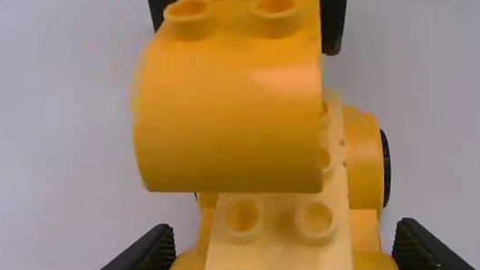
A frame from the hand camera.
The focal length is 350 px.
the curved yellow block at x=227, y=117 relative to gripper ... 1cm to the left; 5cm up; 2cm back.
